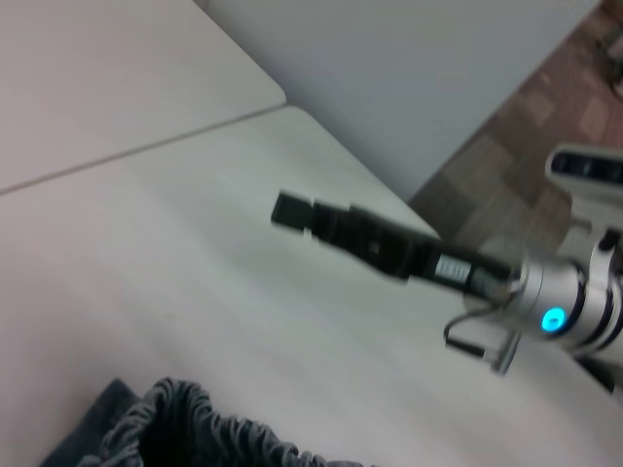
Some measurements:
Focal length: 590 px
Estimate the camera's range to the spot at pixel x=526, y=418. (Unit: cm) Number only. 57
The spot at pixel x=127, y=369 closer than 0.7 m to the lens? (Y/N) Y
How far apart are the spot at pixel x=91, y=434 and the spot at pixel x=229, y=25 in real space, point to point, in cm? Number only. 61
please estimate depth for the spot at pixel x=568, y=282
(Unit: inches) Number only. 14
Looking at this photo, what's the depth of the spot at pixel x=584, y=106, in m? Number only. 4.58
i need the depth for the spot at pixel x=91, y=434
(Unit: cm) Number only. 33
